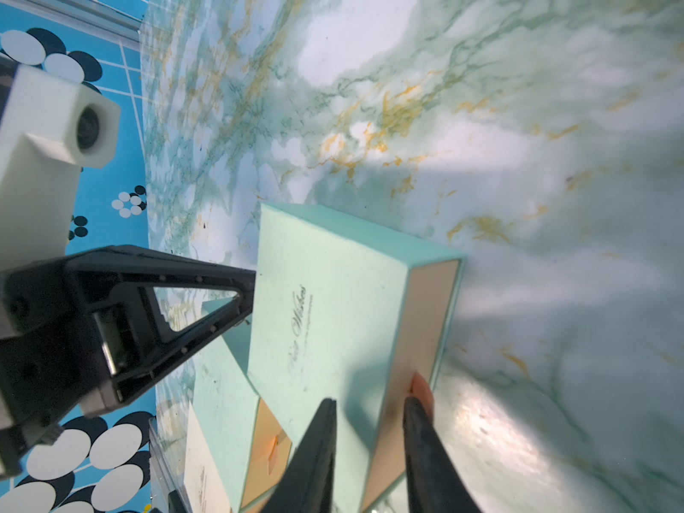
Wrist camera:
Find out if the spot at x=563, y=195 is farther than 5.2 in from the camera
no
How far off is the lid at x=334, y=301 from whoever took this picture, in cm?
About 10.2 cm.
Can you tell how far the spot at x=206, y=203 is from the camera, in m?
Depth: 0.300 m.
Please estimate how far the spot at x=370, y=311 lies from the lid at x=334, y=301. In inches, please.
Close to 0.7 in.
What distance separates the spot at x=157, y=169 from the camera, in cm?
It's roughly 47.3 cm from the lens.
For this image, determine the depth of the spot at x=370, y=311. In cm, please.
Close to 9.0 cm.
